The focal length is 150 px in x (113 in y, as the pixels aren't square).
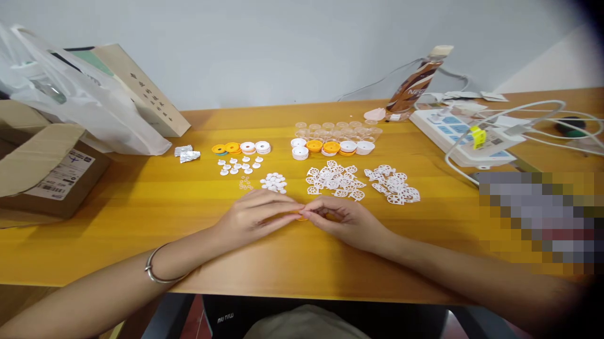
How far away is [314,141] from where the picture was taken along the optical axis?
1.109ft

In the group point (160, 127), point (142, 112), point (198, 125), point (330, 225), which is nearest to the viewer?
point (330, 225)

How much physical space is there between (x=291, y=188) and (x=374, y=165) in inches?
7.04

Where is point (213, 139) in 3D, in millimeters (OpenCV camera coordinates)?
(-240, -111, 371)

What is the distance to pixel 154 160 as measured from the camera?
1.021ft

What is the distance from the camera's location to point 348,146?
340 mm

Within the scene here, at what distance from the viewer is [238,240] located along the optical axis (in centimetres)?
16.0

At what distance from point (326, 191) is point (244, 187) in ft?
0.51

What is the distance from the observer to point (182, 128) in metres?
0.38

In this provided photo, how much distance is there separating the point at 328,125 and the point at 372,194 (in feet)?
0.72

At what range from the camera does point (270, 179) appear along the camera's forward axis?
0.947 feet

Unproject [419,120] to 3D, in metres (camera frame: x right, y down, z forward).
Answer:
(0.281, -0.159, 0.417)

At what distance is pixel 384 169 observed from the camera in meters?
0.31

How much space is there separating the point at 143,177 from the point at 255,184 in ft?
0.85

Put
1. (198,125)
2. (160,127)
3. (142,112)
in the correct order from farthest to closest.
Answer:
(198,125)
(160,127)
(142,112)

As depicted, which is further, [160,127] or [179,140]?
[179,140]

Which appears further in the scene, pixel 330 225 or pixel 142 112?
pixel 142 112

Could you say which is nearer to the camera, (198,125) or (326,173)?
(326,173)

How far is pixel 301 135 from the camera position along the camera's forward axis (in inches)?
14.68

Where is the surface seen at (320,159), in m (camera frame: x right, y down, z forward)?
(0.039, -0.030, 0.337)

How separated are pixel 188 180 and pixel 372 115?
0.52 meters

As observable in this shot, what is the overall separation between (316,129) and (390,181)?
0.20 metres

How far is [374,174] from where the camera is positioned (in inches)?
12.14
